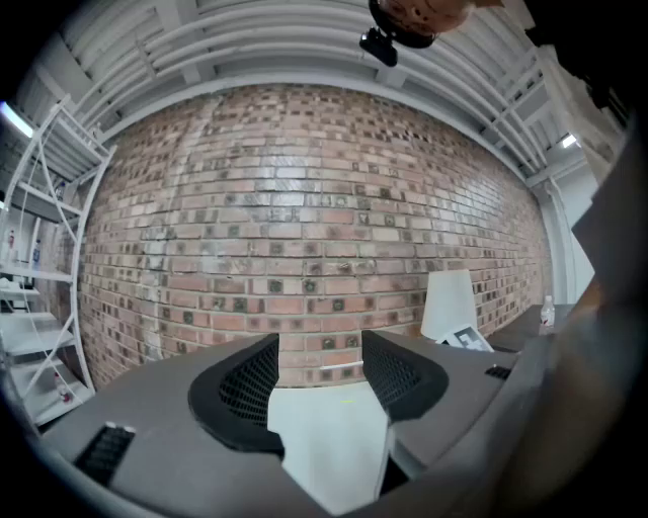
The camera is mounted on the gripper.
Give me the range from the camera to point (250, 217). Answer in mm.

approx. 505mm

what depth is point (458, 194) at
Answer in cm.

approx. 65.6cm

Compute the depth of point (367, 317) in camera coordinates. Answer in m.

approx. 0.502m

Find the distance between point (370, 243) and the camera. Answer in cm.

approx. 54.0cm

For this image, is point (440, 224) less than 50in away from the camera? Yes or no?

yes

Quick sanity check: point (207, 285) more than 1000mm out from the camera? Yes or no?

no

